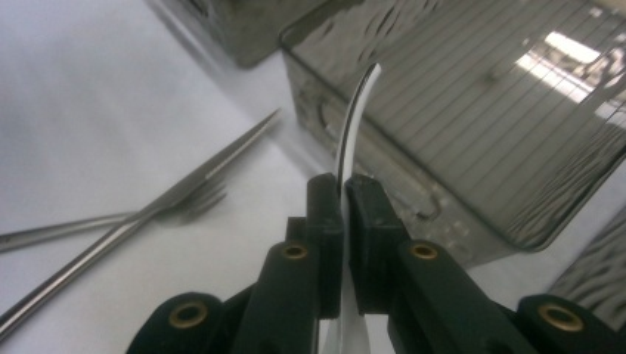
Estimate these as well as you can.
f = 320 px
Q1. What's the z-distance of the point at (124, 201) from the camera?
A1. 221 millimetres.

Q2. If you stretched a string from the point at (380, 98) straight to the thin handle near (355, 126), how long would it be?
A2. 151 millimetres.

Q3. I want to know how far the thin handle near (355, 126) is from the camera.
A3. 96 millimetres.

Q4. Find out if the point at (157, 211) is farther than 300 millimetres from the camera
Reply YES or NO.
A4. NO.

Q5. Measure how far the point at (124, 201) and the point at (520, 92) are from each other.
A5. 291 millimetres.

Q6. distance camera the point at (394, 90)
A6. 238 millimetres.

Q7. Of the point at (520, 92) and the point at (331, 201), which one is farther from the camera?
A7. The point at (520, 92).

